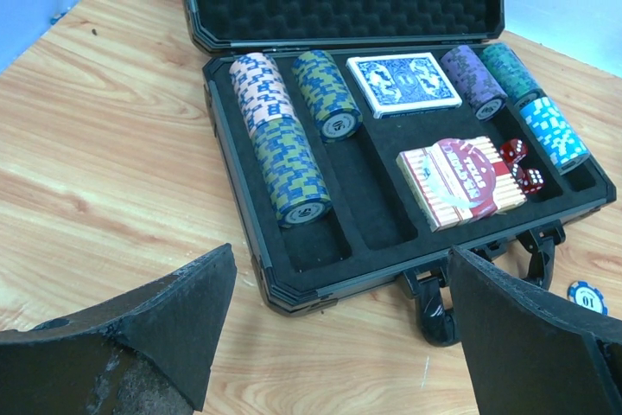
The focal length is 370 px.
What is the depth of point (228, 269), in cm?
14.0
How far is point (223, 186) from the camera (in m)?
0.301
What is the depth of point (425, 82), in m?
0.338
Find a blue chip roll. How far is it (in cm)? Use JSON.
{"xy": [562, 144], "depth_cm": 33.7}
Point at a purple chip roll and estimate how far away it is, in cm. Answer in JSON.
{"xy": [473, 81], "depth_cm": 34.7}
